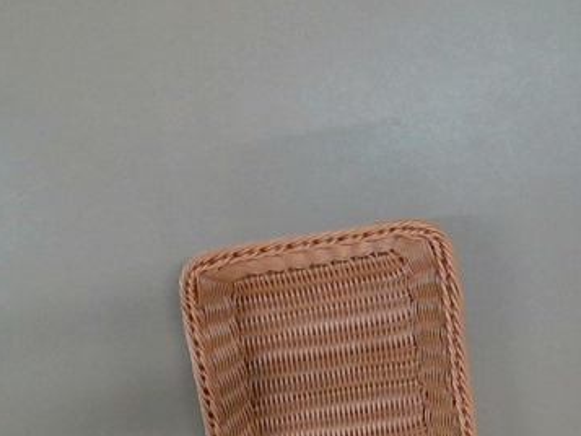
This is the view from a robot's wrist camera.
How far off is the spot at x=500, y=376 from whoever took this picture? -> 59.5 centimeters
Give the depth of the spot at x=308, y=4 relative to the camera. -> 59.4 centimeters
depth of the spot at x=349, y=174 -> 59.9 centimeters
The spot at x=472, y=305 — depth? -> 59.4 centimeters
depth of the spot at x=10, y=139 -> 62.6 centimeters
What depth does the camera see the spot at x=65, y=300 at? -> 62.9 centimeters
